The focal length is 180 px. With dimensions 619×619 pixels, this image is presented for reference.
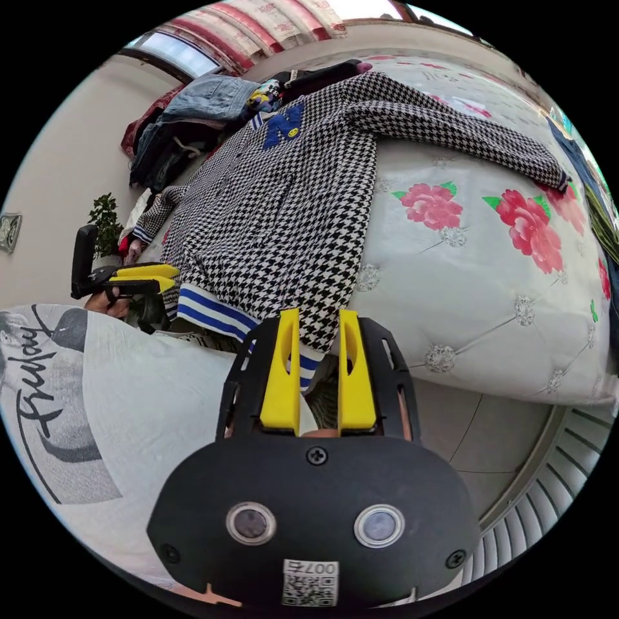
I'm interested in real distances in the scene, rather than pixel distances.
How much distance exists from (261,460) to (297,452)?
0.037 feet

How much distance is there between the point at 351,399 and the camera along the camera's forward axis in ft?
0.22

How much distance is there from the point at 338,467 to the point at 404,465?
20 millimetres

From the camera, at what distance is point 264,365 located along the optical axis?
81 mm

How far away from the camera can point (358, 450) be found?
1.76 inches

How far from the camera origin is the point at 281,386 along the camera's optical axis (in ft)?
0.24

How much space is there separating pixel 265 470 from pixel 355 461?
0.03 metres

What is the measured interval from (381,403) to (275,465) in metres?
0.04

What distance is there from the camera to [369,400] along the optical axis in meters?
0.07

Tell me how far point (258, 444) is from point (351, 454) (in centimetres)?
2.8

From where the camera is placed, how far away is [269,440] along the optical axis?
0.157ft

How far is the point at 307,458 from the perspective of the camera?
44mm

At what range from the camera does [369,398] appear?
0.07m

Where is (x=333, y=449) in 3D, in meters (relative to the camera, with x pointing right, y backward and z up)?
(0.006, -0.046, -0.040)

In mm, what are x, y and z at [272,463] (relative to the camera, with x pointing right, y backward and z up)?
(-11, -42, -43)

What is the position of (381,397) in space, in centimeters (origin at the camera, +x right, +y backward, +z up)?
(2.8, -6.5, -3.3)

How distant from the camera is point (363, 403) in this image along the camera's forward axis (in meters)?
0.06

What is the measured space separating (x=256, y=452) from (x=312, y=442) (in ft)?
0.06
